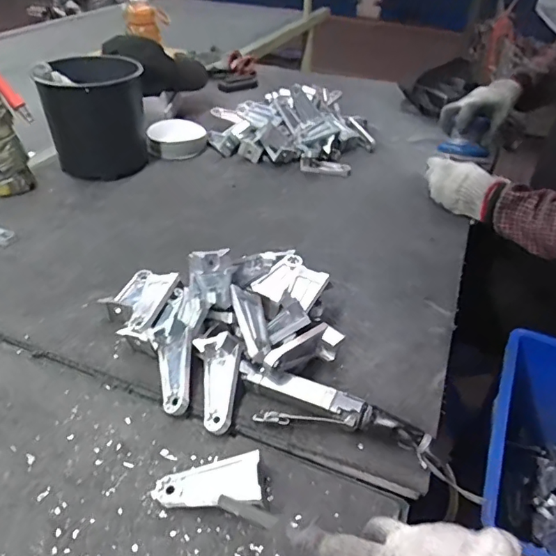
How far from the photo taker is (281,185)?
0.888 m

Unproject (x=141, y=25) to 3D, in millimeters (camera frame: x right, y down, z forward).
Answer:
(-353, -652, 1251)

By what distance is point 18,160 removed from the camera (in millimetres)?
828

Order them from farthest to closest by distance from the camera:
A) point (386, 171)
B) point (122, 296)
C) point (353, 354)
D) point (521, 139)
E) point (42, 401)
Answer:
point (521, 139) → point (386, 171) → point (122, 296) → point (353, 354) → point (42, 401)

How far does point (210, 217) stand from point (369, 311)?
316 millimetres

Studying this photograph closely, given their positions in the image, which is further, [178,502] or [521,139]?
[521,139]

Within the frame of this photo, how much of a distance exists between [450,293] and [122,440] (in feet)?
1.471

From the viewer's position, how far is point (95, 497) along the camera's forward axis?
1.423ft

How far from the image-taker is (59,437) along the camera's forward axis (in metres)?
0.478

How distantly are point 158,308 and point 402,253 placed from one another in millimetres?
375

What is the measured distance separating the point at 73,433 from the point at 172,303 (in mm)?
186

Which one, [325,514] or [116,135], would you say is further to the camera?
[116,135]

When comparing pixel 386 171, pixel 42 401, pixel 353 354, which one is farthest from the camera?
pixel 386 171

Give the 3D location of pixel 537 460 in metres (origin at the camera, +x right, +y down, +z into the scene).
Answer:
(0.480, 0.337, 0.896)

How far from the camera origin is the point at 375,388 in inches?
20.94

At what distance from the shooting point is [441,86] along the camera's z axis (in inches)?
49.72

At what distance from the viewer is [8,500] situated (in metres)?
0.430

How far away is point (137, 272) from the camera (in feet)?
2.201

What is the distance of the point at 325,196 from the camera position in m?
0.875

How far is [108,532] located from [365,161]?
806 mm

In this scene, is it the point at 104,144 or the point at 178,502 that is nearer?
the point at 178,502

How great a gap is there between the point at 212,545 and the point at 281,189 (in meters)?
0.607

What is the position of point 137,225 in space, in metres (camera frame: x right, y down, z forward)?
(-0.223, -0.083, 0.769)
